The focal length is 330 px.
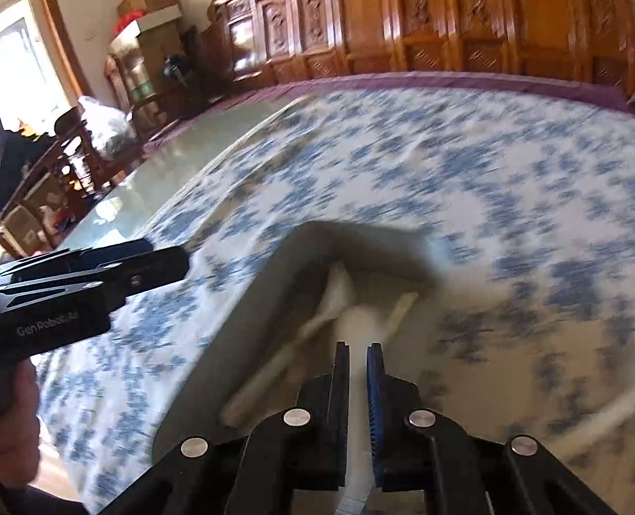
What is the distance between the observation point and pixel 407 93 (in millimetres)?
574

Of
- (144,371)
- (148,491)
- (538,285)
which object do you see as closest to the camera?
(148,491)

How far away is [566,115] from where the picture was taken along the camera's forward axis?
38.7 cm

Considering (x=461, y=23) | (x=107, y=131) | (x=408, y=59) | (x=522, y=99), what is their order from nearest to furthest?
(x=522, y=99), (x=461, y=23), (x=408, y=59), (x=107, y=131)

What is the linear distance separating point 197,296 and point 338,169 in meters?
0.23

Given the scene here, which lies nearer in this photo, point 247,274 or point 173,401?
point 173,401

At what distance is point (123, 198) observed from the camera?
643mm

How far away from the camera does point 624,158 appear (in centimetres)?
27.8

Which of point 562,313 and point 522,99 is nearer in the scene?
point 562,313

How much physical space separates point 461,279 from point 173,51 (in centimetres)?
209.6

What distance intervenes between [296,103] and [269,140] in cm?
19.6

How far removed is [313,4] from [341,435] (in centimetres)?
161.9

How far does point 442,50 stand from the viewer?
99.8 cm

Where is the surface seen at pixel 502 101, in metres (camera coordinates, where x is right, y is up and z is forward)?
(0.316, 0.283, 0.464)

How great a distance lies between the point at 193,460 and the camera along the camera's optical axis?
0.203 feet

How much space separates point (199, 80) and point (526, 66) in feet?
5.61

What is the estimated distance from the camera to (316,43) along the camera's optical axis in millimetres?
1268

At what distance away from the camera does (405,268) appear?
23.6cm

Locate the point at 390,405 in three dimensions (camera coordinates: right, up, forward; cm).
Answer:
(2.0, -4.1, 8.2)

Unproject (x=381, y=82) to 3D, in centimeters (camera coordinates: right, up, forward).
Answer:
(21.8, 64.8, 106.7)

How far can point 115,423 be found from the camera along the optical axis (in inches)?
9.07

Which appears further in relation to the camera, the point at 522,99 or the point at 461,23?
the point at 461,23

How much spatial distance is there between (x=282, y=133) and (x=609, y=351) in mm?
582
